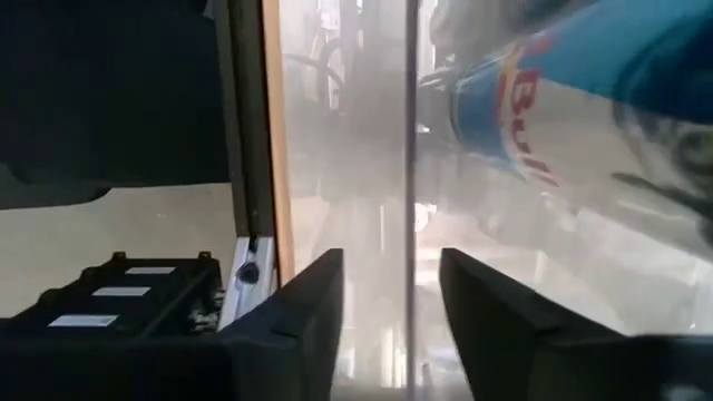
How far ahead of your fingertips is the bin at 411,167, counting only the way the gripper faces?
9.8 centimetres

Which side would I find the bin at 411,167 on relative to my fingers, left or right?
Right

